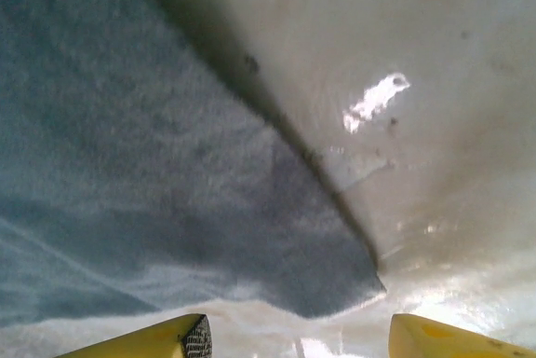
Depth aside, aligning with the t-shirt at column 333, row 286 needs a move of 1.0 centimetres to the right and 0.2 centimetres up.
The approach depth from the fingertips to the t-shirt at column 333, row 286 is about 1.5 centimetres.
